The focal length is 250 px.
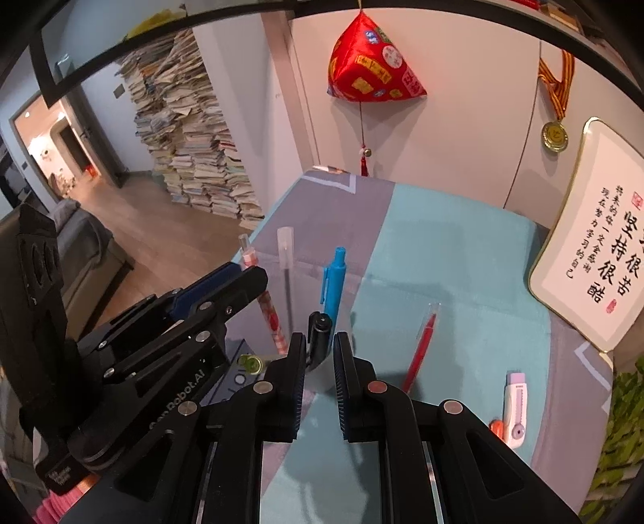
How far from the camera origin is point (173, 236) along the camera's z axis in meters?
1.25

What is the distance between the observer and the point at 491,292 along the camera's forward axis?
0.24 m

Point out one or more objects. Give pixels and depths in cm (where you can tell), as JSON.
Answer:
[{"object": "framed calligraphy plaque", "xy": [592, 250]}, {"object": "purple-and-white correction tape", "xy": [515, 407]}, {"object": "black pen", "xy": [321, 325], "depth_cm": 11.8}, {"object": "red pen", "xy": [421, 347], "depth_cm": 22.6}, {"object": "clear pen", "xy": [286, 258]}, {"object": "teal cloth", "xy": [463, 250], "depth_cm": 28.1}]

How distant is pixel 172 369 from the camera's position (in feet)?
0.24

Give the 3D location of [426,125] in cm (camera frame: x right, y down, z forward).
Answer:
(23.0, -32.3, 43.0)

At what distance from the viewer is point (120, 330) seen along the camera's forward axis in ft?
0.35

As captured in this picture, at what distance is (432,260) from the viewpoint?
11.09 inches

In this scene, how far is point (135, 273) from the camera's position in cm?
115.3

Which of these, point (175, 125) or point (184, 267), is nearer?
point (175, 125)

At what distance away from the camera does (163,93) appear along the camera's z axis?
26.19 inches

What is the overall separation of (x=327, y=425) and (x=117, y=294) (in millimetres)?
1475

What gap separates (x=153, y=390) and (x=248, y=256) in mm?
105

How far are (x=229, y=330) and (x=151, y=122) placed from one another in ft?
4.02

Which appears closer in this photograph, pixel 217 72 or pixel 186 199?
pixel 217 72

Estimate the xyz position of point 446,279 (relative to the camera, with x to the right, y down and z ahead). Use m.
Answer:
(0.148, 0.004, 0.264)

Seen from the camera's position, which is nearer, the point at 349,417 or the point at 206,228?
the point at 349,417

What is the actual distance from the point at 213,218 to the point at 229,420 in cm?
136.6

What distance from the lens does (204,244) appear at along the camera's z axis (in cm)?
115.1
